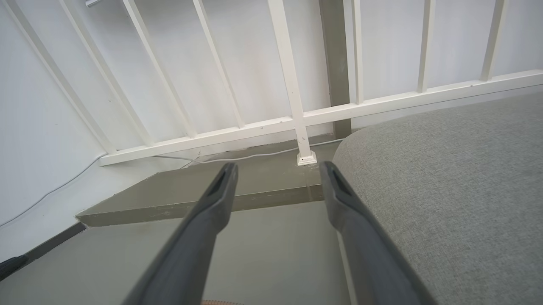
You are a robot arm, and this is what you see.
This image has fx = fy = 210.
Which is farther away in this picture, the surface at (362, 178) or the surface at (118, 259)?
(1) the surface at (118, 259)
(2) the surface at (362, 178)
1

What's the distance to the surface at (420, 236) from the camera position?
(1) 19.5 centimeters
(2) 33.4 centimeters
(3) 57.4 centimeters
(4) 98.7 centimeters
1

which is nearer, the surface at (369, 84) or the surface at (352, 162)
(1) the surface at (369, 84)
(2) the surface at (352, 162)
2

So is the surface at (211, 61) further from the camera than 100 centimeters, would you say?
(1) Yes
(2) No
2

